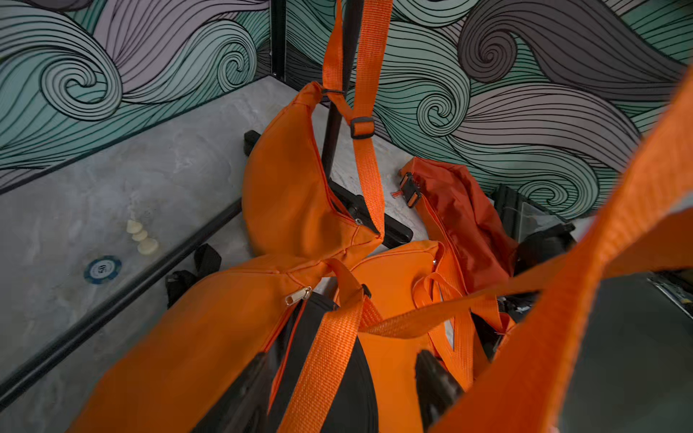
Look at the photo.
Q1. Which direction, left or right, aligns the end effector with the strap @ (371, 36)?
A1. right

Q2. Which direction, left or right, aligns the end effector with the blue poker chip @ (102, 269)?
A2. left

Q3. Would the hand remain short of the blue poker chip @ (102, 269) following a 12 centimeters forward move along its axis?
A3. yes

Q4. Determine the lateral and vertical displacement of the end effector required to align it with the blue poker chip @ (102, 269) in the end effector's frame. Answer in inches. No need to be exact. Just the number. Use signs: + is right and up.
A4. (-13, -5)

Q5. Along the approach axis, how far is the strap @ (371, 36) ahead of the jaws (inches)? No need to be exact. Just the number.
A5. 8

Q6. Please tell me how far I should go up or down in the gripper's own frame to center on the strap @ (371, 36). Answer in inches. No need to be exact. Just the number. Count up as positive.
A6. 5

